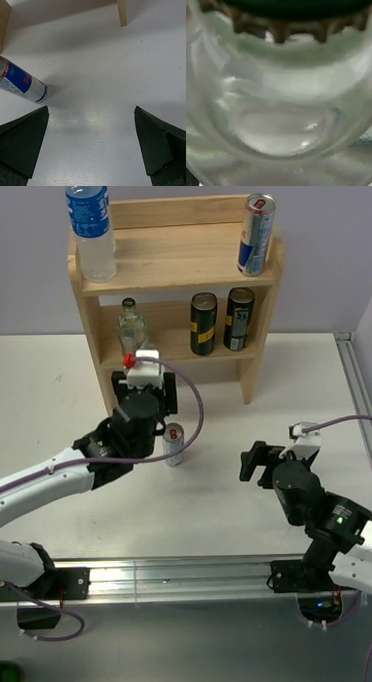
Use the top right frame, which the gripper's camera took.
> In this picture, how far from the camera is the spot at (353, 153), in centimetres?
9.6 cm, roughly.
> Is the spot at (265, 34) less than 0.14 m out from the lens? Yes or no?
Yes.
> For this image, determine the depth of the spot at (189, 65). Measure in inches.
It's 3.4 in away.
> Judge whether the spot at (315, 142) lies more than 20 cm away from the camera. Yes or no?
No.
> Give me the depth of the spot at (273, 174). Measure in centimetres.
That's 9.6 cm.
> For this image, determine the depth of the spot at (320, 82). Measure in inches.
Its depth is about 3.1 in.
